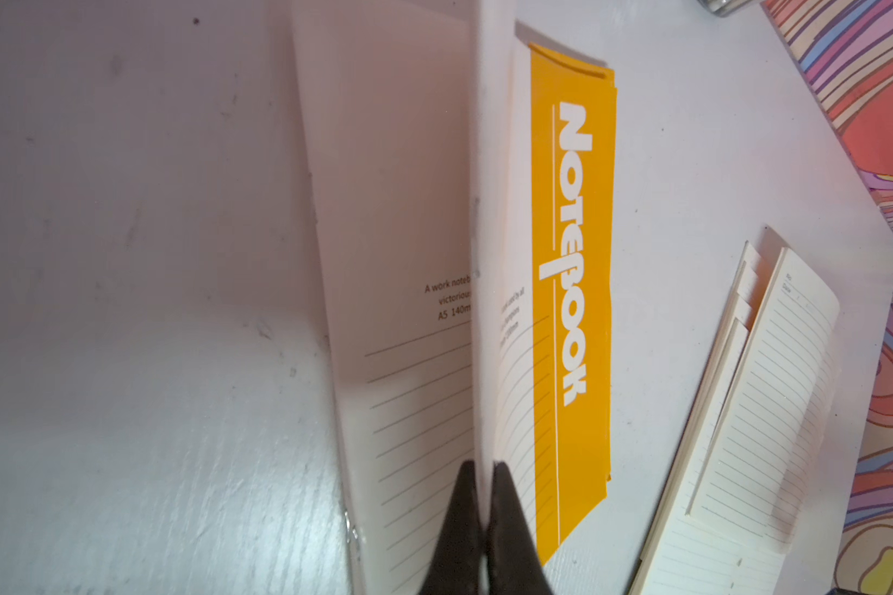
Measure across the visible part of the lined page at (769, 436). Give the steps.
Physical size ~ 22.8 cm
Edge pixels: (735, 538), (822, 282)
Size in pixels = sqrt((822 - 735)**2 + (538 - 282)**2) = 270 px
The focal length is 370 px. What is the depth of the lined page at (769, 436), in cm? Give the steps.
Depth = focal length * physical size / size in pixels = 370 * 22.8 / 270 = 31.2 cm
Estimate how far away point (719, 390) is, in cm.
26.6
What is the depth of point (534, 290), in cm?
15.0
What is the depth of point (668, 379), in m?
0.237
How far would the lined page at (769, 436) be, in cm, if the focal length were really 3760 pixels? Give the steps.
Depth = focal length * physical size / size in pixels = 3760 * 22.8 / 270 = 317.5 cm
